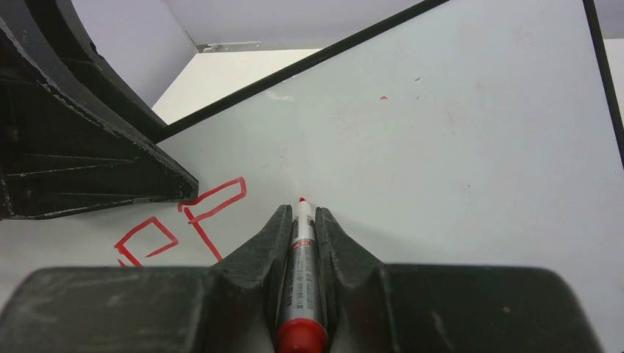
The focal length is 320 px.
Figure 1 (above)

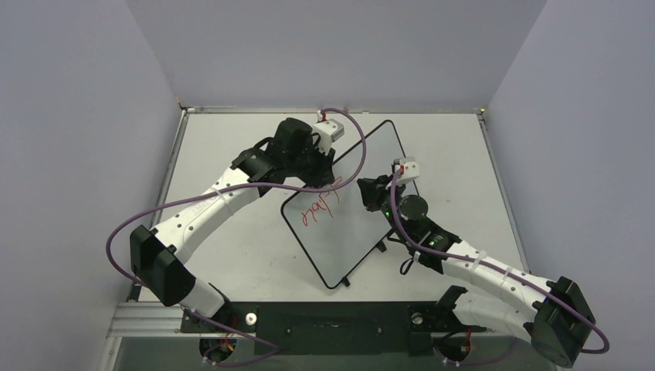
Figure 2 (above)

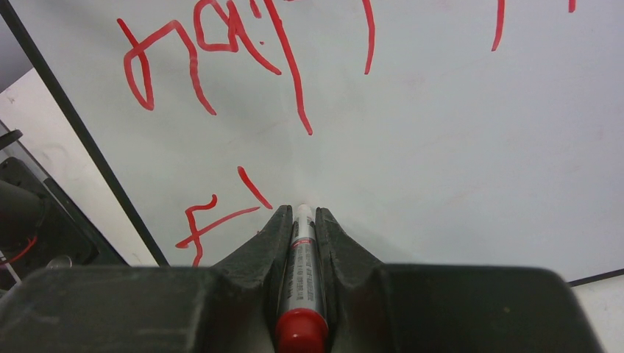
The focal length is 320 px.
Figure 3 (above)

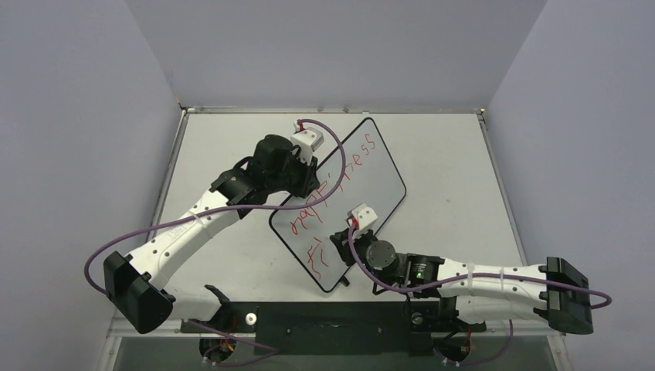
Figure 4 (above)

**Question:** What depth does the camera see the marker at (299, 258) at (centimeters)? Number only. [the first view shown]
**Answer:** 10.2

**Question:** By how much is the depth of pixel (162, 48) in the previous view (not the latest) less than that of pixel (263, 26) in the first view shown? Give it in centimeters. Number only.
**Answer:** 56.6

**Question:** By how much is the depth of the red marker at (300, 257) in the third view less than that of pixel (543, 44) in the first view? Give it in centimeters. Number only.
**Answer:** 8.2

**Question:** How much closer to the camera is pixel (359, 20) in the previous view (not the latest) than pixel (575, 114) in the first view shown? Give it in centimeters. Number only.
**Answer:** 4.5

